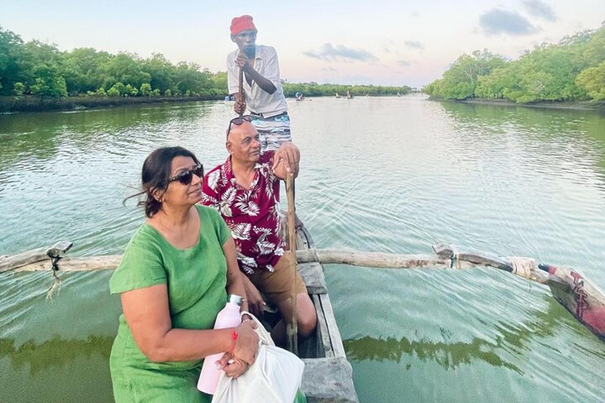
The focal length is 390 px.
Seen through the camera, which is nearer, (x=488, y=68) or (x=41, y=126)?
(x=41, y=126)

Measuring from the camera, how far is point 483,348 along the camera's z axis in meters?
3.68

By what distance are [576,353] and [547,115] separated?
3218 centimetres

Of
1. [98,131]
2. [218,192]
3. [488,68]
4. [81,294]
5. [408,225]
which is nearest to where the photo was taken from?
[218,192]

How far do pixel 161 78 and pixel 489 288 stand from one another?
68292 mm

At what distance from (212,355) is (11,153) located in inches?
573

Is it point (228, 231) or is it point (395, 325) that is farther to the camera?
point (395, 325)

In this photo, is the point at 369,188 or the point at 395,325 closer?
the point at 395,325

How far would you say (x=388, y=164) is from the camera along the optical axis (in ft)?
37.1

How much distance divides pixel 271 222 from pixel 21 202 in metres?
6.82

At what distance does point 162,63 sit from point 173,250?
8254cm

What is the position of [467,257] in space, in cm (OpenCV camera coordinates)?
(154, 52, 366)

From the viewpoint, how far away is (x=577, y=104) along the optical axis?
38.5 meters

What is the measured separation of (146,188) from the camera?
6.11 feet

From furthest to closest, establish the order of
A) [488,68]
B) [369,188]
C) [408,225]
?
[488,68] → [369,188] → [408,225]

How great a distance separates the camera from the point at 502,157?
12695 millimetres

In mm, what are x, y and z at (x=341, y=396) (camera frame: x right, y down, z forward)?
(204, 1018, 2039)

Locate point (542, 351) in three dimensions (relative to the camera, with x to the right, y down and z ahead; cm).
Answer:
(221, 139, 359)

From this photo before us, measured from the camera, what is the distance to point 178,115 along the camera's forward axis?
3031 cm

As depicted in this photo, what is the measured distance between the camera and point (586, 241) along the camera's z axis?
5758 mm

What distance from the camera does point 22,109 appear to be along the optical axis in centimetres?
3036

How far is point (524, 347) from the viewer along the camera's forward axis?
367 cm

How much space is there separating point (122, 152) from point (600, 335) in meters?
13.7
